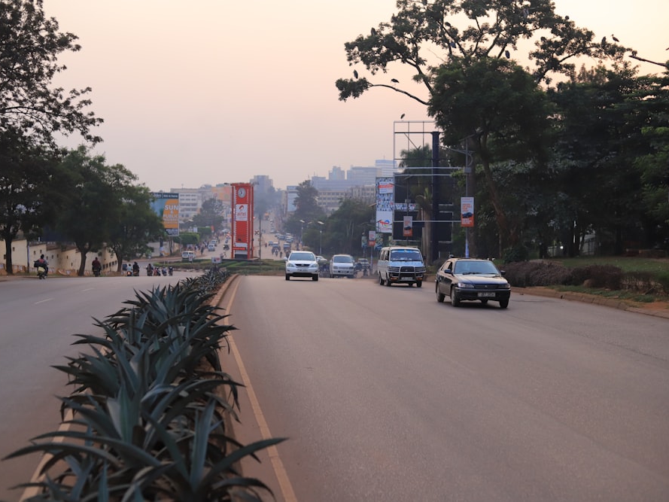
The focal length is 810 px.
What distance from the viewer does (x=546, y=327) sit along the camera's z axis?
18.4 meters

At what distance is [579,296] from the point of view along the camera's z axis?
90.8 feet

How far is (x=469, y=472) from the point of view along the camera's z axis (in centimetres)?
643

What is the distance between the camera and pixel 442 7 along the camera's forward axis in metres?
49.3

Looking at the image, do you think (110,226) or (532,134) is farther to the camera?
(110,226)

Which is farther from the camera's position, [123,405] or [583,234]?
[583,234]

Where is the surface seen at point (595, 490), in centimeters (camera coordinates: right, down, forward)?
(192, 176, 595)

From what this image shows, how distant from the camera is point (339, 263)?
64624mm

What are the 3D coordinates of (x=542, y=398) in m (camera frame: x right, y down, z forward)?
(2.46, 1.74, 9.57)

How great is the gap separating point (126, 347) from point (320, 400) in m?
2.74

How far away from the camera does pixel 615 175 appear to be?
50986mm

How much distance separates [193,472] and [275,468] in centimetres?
269

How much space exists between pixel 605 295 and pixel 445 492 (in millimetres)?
21984

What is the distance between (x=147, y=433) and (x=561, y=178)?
174ft

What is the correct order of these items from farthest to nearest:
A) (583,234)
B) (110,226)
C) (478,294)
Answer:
(110,226) → (583,234) → (478,294)

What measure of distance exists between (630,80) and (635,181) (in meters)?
7.40

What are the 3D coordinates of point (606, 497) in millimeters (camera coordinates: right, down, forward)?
(1948, 1764, 5797)

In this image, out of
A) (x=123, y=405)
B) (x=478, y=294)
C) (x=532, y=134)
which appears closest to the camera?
(x=123, y=405)

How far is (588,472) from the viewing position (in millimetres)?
6433

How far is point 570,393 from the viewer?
9.95 metres

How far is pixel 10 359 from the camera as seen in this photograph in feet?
41.7

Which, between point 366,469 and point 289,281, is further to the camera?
point 289,281

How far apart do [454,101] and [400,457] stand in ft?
133
